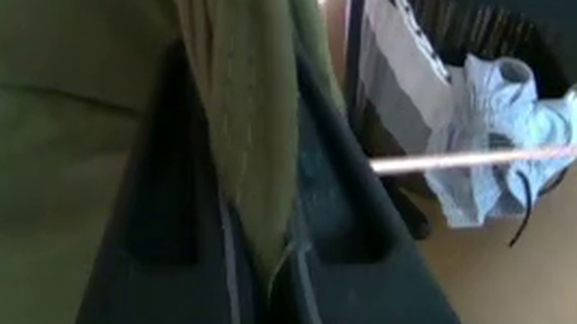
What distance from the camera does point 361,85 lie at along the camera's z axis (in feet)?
3.427

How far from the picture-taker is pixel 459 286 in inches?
49.47

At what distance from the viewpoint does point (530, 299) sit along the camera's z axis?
1.252 m

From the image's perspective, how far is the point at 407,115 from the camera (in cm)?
92.7
